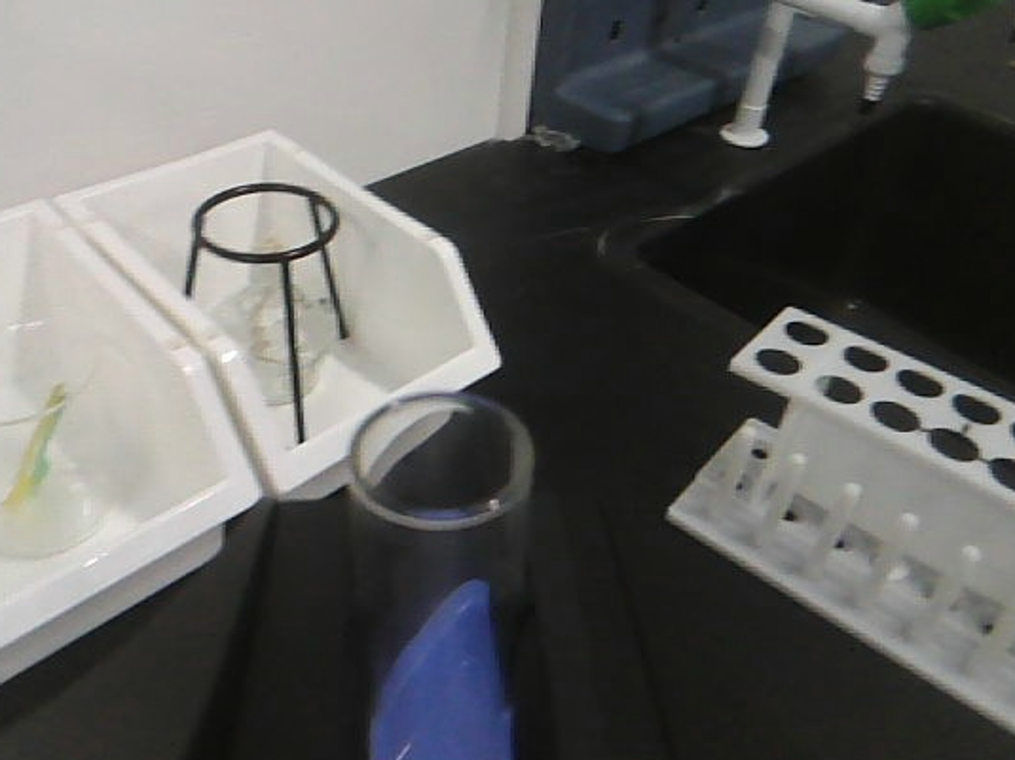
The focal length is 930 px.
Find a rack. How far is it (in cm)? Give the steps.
Pixel: (896, 459)
Endpoints: (854, 633), (998, 397)
Apparent span = √((998 − 854)² + (633 − 397)²) = 276 px
Real span ≈ 14.0 cm
Distance from the camera = focal length × real span / apparent span = 930 × 14.0 / 276 = 47.2 cm
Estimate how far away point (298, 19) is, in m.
0.69
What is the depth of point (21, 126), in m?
0.59
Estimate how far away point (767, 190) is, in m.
0.86
